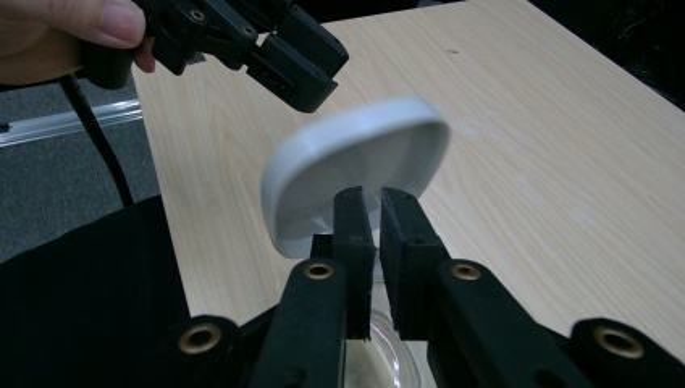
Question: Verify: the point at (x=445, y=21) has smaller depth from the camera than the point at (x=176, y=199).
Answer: no

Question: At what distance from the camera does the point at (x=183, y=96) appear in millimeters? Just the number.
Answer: 361

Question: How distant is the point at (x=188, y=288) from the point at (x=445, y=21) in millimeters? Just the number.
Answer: 478

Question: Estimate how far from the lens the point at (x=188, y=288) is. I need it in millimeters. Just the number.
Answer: 251

